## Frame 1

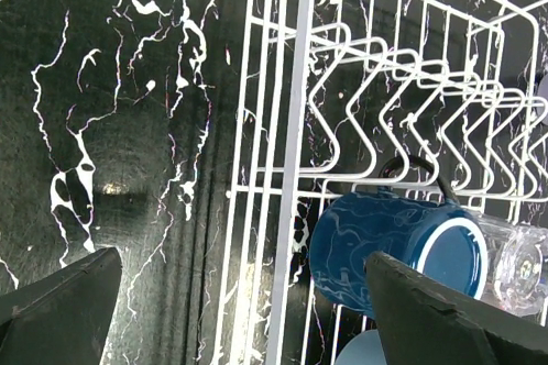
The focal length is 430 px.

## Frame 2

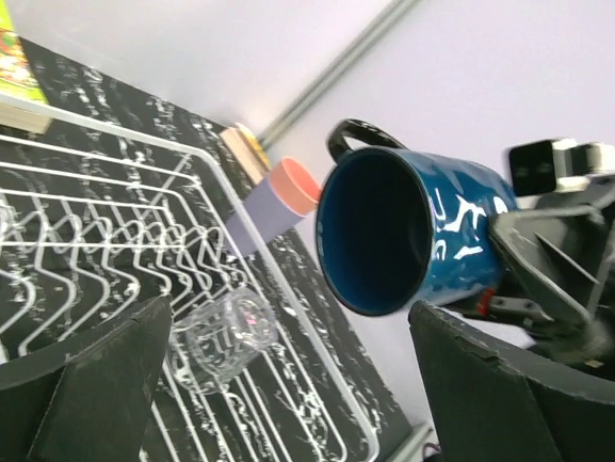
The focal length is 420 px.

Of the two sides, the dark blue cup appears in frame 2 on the right.
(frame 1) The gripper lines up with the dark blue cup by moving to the right.
